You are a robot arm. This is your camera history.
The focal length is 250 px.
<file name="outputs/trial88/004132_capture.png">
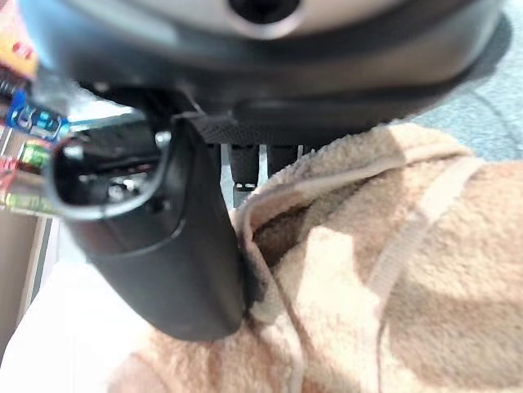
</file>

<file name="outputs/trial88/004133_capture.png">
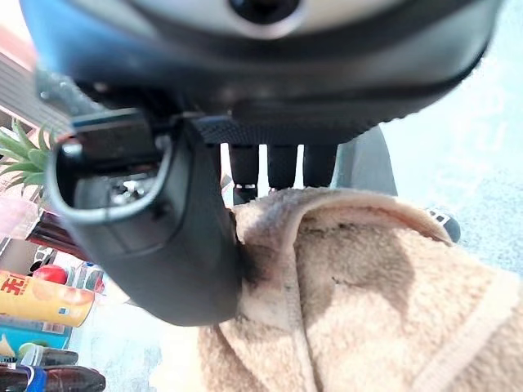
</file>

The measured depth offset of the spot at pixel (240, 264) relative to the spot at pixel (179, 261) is 25 millimeters.
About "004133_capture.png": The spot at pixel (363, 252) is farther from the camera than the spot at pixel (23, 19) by 36 millimeters.
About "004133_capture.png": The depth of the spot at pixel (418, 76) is 51 millimeters.
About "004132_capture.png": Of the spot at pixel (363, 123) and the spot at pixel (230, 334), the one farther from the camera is the spot at pixel (230, 334).
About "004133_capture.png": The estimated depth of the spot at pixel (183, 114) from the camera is 57 millimeters.
